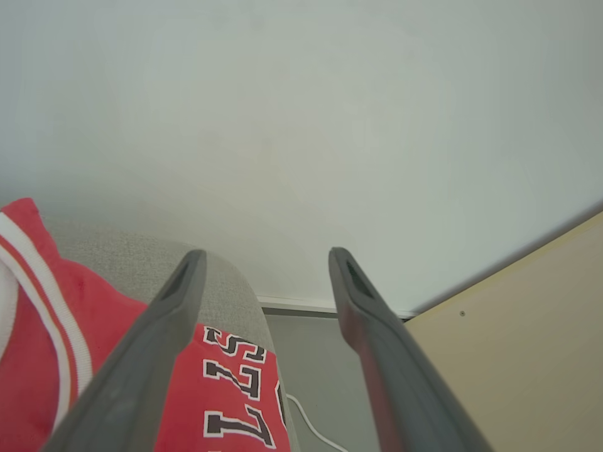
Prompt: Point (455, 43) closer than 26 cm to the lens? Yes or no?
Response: no

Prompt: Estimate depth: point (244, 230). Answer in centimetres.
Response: 42.4 cm

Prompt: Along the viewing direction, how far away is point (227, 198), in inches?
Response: 14.8 in

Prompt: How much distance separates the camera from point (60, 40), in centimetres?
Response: 22.6 cm

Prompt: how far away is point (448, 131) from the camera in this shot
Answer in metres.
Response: 0.433 m

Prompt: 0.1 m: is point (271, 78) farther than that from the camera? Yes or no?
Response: yes

